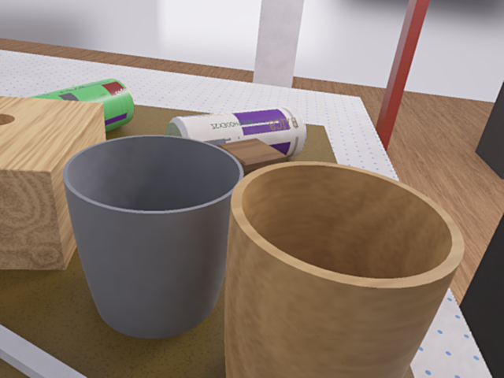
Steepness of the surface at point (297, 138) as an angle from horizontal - 81 degrees
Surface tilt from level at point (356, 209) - 89 degrees
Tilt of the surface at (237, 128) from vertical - 46 degrees
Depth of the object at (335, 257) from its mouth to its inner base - 9.6 centimeters
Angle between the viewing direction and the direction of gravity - 62 degrees
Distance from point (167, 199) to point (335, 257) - 11.2 centimeters
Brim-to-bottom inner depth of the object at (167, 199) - 7.9 centimeters
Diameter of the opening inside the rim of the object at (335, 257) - 7.3 centimeters
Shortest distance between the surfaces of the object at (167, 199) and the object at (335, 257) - 1.3 centimeters
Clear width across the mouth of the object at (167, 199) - 8.2 centimeters
